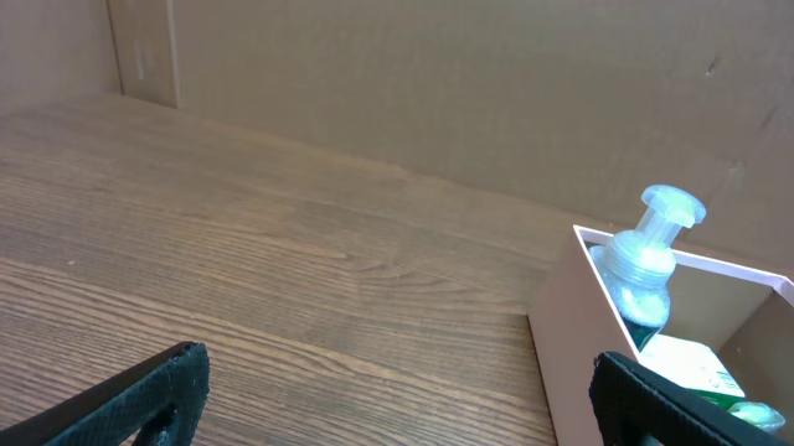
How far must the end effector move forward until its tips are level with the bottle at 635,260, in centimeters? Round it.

~15 centimeters

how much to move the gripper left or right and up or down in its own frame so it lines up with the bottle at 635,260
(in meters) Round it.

right: 0.15 meters, down: 0.06 meters

